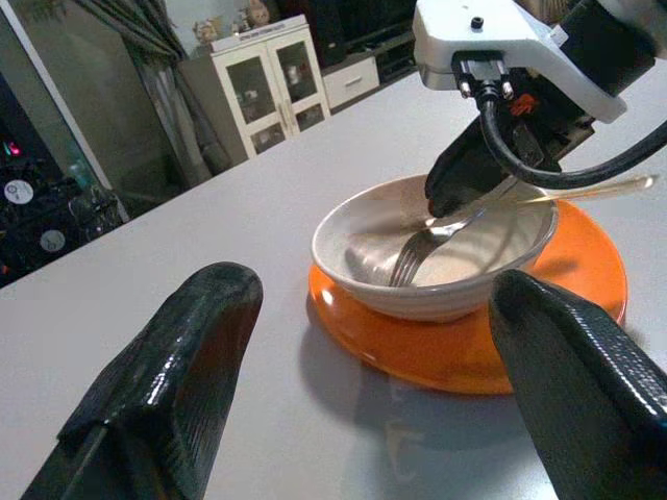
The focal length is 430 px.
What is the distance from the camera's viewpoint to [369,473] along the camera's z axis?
7.87 inches

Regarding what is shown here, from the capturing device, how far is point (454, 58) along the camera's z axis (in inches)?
6.69

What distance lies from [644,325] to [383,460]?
158 millimetres

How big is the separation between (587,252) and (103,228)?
2.641ft

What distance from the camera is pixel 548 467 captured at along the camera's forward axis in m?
0.08

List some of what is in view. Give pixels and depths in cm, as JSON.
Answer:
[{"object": "fork", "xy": [418, 251], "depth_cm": 30.6}]

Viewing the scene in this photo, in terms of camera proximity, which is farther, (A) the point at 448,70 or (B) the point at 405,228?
(B) the point at 405,228

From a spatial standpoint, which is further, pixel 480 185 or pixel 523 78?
pixel 480 185

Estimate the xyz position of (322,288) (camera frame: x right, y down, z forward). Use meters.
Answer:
(-0.013, 0.030, 0.317)

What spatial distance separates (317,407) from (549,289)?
7.33 inches

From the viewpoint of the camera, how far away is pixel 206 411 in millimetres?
71

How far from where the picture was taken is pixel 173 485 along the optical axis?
0.06 m

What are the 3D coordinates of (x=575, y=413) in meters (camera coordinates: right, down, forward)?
(0.038, 0.027, 0.068)

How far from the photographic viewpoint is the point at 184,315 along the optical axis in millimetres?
71

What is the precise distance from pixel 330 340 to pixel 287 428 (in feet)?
0.22

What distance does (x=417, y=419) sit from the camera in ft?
0.71

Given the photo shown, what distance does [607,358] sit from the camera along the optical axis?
0.06 m

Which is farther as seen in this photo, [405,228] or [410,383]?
[405,228]
